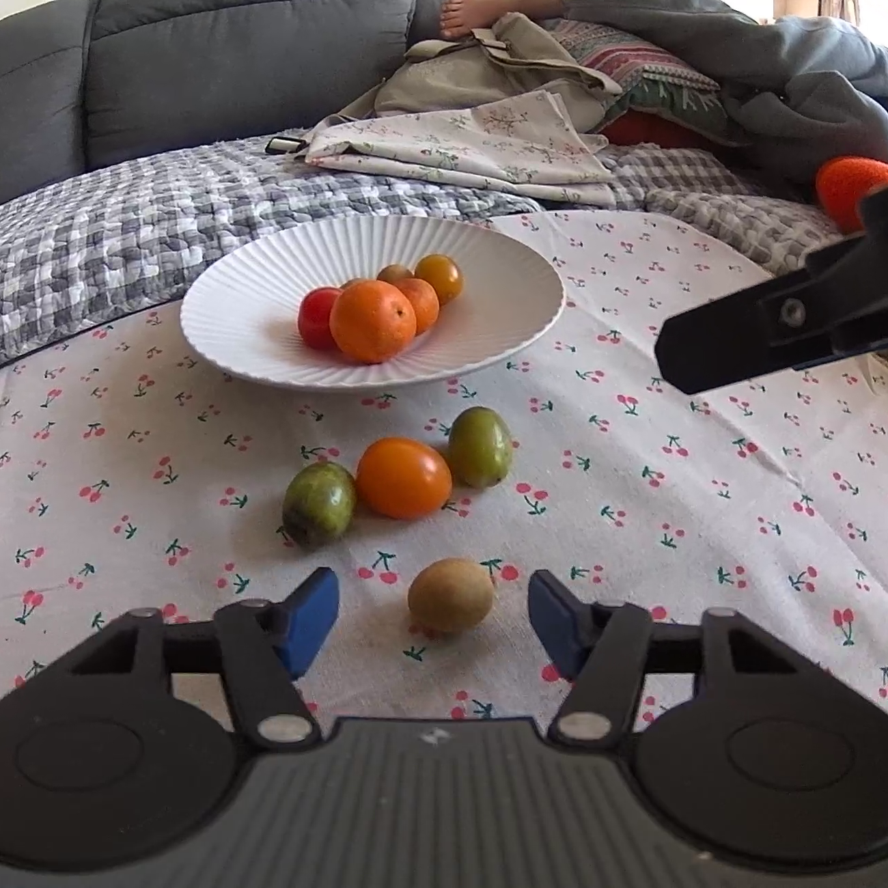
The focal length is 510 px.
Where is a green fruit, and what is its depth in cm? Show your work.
Location: (318, 505)
Edges: (318, 461), (318, 546)
Apparent size = 546 - 461 = 85 px
Actual size: about 3.2 cm
Distance = focal length * actual size / apparent size = 510 * 3.2 / 85 = 19.2 cm
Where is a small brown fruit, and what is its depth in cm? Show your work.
Location: (451, 596)
Edges: (409, 607), (493, 586)
Apparent size = sqrt((493 - 409)^2 + (607 - 586)^2) = 87 px
Actual size: about 2.8 cm
Distance = focal length * actual size / apparent size = 510 * 2.8 / 87 = 16.4 cm
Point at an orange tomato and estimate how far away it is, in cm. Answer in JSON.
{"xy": [403, 476], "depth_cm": 18.9}
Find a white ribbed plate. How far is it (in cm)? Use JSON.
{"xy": [494, 274], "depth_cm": 30.3}
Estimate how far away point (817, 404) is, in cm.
25.8
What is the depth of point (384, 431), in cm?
23.9
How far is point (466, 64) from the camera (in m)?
0.586
